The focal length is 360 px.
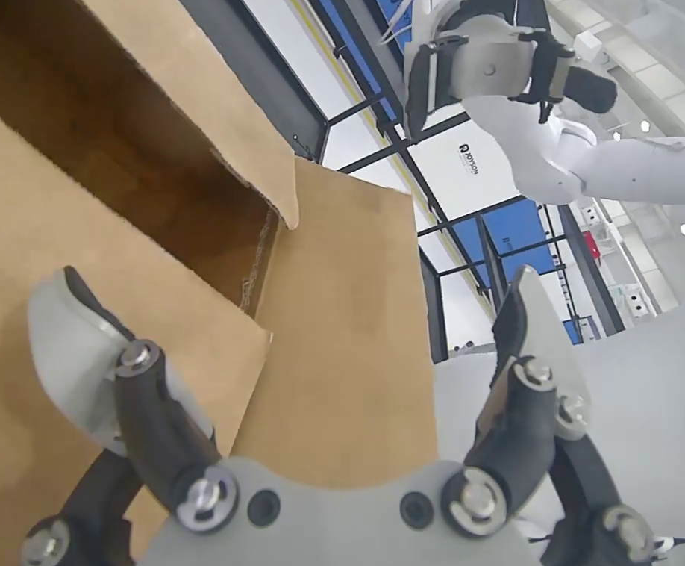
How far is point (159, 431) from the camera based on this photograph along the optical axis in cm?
6.7

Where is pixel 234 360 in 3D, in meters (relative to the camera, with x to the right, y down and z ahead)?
(-0.056, 0.040, 0.188)

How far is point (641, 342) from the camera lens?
378 mm

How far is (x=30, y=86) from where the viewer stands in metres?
0.25

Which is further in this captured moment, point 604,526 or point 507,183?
point 507,183

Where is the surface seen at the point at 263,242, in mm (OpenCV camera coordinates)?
(-62, -32, 277)

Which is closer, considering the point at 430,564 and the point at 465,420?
the point at 430,564

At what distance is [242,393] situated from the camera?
18.8 cm

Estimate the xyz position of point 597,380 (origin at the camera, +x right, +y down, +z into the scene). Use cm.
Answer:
(27.6, 10.6, 38.4)

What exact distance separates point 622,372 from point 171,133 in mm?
504

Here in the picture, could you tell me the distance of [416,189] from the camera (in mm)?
3412

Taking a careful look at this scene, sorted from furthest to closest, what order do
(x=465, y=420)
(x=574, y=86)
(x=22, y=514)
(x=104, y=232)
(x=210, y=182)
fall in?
(x=465, y=420), (x=210, y=182), (x=574, y=86), (x=104, y=232), (x=22, y=514)

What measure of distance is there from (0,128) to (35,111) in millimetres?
200

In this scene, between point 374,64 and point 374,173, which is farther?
point 374,173

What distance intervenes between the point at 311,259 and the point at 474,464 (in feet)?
0.70

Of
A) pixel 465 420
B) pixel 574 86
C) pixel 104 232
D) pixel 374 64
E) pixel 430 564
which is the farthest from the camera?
pixel 374 64

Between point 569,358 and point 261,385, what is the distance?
0.16 m

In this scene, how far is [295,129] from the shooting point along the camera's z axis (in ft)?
3.53

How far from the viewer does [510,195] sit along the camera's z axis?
3.48 m

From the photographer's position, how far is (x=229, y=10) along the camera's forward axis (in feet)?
3.07

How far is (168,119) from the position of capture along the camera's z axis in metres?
0.29

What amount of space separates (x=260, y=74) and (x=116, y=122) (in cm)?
84.4
